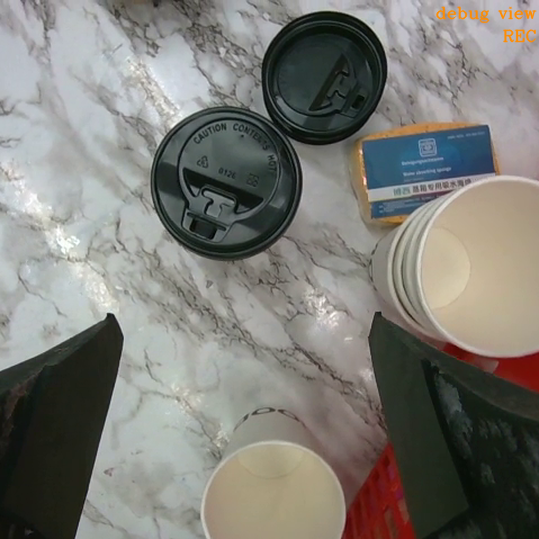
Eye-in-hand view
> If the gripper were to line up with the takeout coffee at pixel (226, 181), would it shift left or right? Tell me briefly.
The takeout coffee at pixel (226, 181)? left.
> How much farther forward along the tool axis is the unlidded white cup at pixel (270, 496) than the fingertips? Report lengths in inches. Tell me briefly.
Roughly 0.3 inches ahead of the tips.
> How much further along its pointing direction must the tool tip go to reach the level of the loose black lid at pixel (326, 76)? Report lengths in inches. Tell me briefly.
That'd be 9.8 inches.
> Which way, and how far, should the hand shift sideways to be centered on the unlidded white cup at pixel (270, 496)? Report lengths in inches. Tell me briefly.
From here, 0.5 inches to the right.
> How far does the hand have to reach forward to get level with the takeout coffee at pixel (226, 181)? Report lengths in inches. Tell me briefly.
4.8 inches in the pointing direction.
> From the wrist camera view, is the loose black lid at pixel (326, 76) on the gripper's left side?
No.
